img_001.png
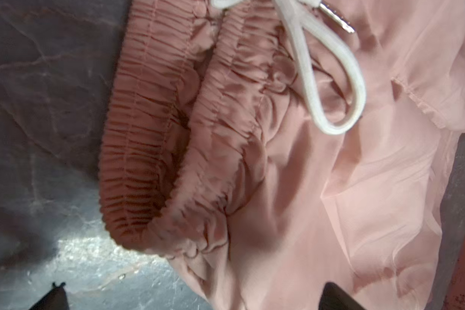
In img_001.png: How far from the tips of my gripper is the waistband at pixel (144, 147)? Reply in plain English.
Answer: Something like 6.3 cm.
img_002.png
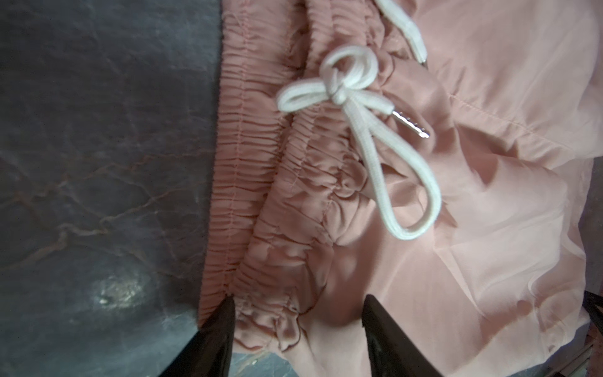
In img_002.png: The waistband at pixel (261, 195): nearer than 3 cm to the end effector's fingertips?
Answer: no
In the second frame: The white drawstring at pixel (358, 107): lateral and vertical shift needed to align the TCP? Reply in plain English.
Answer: Move 2.5 cm right and 7.6 cm up to align with the white drawstring at pixel (358, 107).
